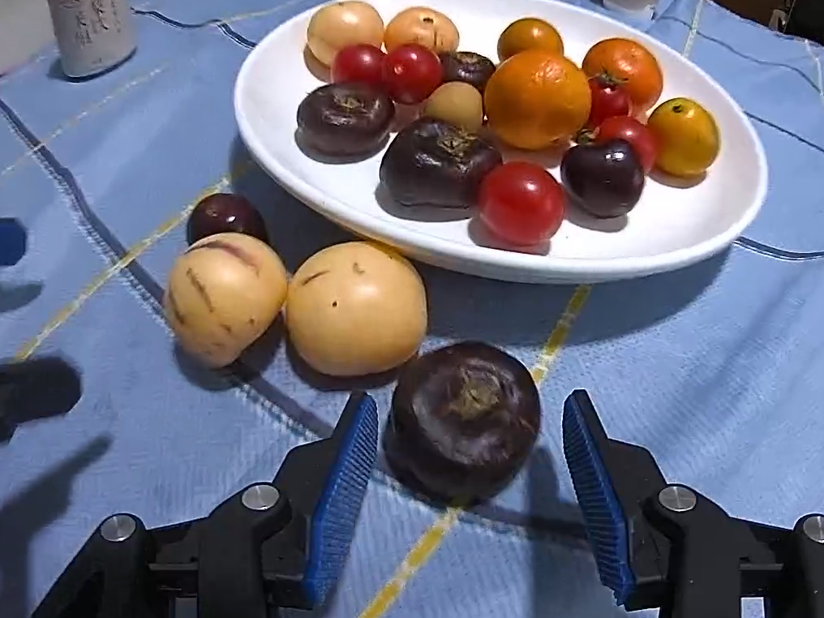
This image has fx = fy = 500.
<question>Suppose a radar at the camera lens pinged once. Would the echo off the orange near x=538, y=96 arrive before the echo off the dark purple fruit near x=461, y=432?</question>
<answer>no</answer>
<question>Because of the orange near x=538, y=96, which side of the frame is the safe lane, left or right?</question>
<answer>left</answer>
